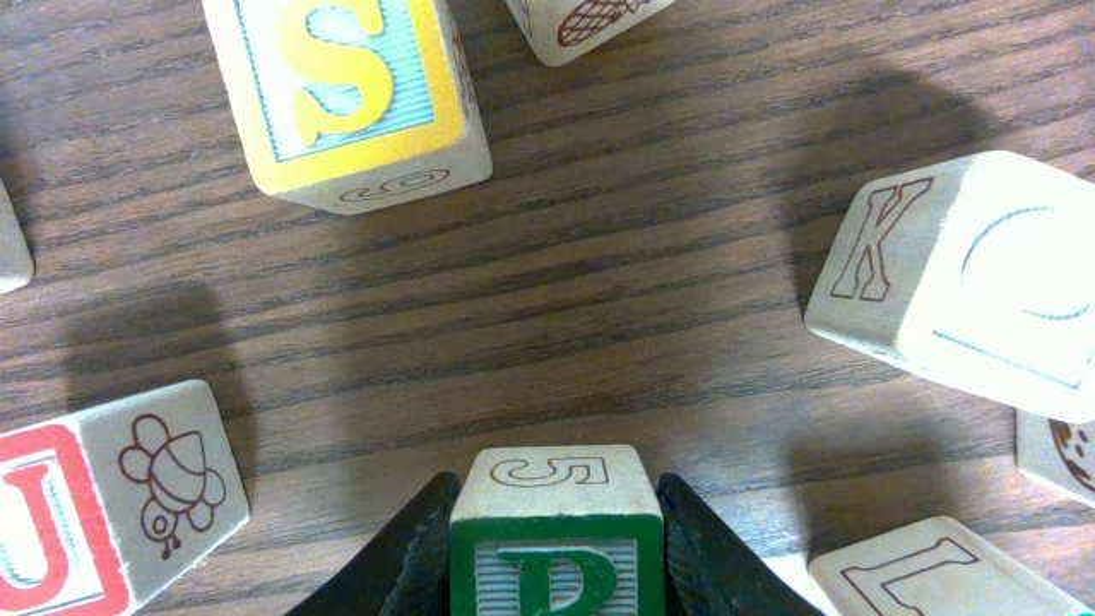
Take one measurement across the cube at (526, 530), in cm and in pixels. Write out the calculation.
Real size ~ 2.8 cm
Endpoints: (450, 530), (662, 530)
Size in the image = 662 - 450 = 212 px
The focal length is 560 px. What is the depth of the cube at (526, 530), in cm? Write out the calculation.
Depth = focal length * real size / size in the image = 560 * 2.8 / 212 = 7.4 cm
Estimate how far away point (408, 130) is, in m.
0.073
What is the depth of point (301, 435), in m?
0.107
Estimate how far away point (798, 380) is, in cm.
10.4
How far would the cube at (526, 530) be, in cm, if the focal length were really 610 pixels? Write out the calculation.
Depth = focal length * real size / size in the image = 610 * 2.8 / 212 = 8.1 cm
